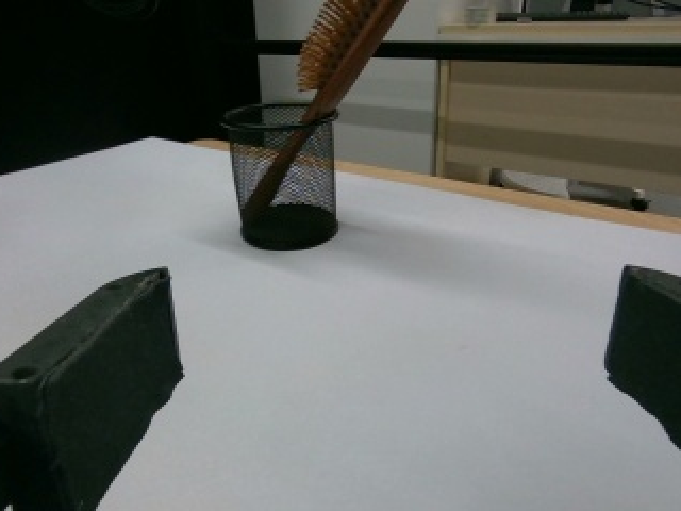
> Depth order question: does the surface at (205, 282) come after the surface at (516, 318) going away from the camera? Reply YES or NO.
YES
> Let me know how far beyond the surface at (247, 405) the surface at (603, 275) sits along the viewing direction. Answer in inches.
3.6
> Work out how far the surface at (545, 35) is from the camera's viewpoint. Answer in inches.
47.2
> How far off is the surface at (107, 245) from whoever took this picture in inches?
15.1
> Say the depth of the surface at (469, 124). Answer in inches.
58.0
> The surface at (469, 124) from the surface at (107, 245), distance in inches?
51.7
